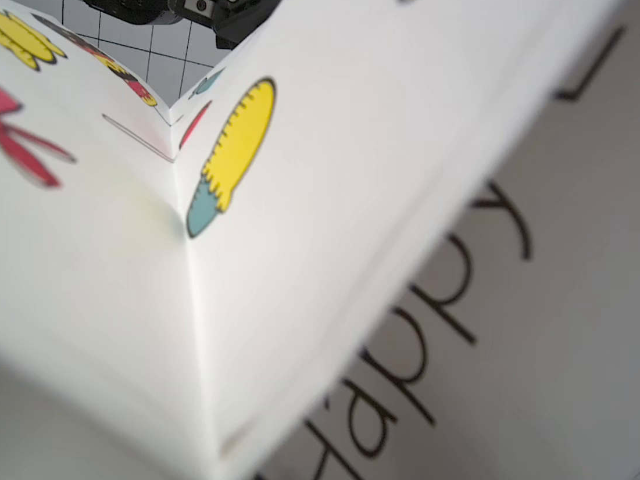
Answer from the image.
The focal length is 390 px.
What's the distance from my viewpoint to the surface at <397, 440>? Round it. Answer: 2 inches
Which one is more distant from the lens: the surface at <97, 7> or the surface at <105, 437>? Answer: the surface at <97, 7>
Need depth of the surface at <175, 7> from the camera. Round it. Answer: 9 inches
In three-dimensional space, how far apart are the surface at <175, 7> and the surface at <97, 7>? Round it. Answer: 5 inches
